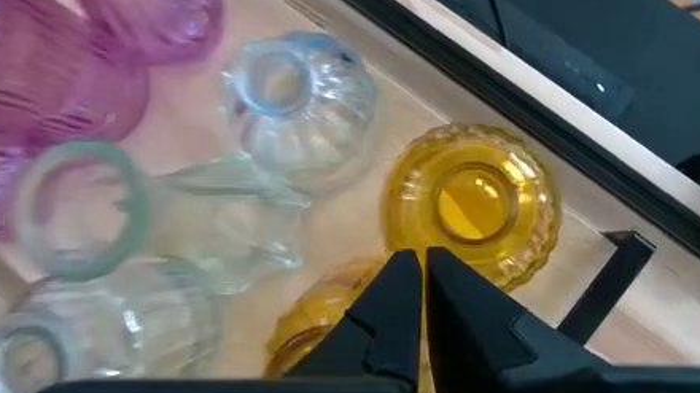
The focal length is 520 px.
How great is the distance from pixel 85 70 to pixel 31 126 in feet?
0.12

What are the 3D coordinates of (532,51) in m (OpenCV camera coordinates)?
(0.272, -0.216, 0.750)

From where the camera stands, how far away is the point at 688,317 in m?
0.36

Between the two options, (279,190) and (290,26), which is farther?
(290,26)

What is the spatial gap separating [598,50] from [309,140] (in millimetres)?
1208

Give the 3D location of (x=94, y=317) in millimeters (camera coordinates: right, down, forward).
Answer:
(-85, 40, 176)

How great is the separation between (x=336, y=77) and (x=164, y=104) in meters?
0.11

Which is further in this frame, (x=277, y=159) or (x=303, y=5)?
(x=303, y=5)

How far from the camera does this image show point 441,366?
0.278ft

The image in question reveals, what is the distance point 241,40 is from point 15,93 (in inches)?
4.11

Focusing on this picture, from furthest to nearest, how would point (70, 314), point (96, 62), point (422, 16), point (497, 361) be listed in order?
1. point (422, 16)
2. point (96, 62)
3. point (70, 314)
4. point (497, 361)

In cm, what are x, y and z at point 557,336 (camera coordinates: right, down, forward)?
(2.7, 1.8, 6.7)

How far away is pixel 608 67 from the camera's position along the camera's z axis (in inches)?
46.68

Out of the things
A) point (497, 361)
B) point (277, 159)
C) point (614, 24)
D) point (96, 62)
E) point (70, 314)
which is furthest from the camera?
point (614, 24)

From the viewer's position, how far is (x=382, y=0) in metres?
0.41

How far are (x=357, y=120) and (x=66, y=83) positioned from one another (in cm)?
12.9

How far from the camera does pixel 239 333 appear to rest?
253 mm

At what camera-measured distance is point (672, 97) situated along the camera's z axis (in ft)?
3.80

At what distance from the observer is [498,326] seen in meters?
0.07

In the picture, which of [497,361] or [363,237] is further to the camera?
[363,237]

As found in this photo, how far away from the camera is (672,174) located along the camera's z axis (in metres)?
0.36

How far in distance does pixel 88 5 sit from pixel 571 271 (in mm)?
241

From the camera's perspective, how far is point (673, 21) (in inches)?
46.65
